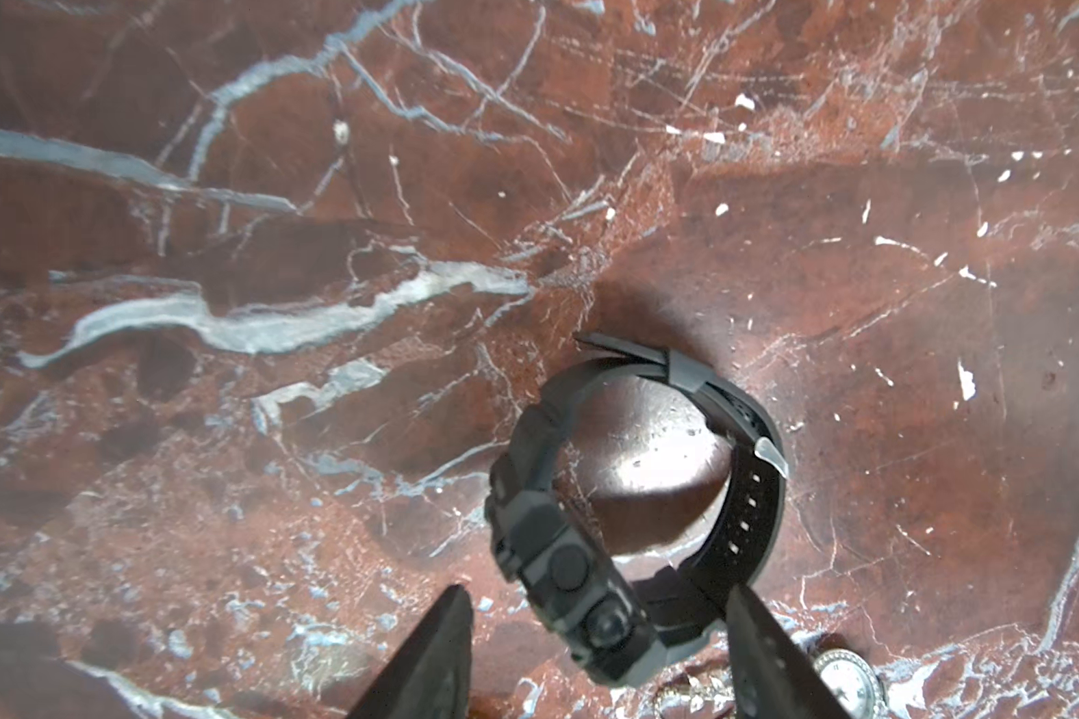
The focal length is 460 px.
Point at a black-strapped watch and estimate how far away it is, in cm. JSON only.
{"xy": [628, 626], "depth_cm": 9.4}
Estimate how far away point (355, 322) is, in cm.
12.2
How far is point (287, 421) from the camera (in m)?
0.126
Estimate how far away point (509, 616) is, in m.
0.147
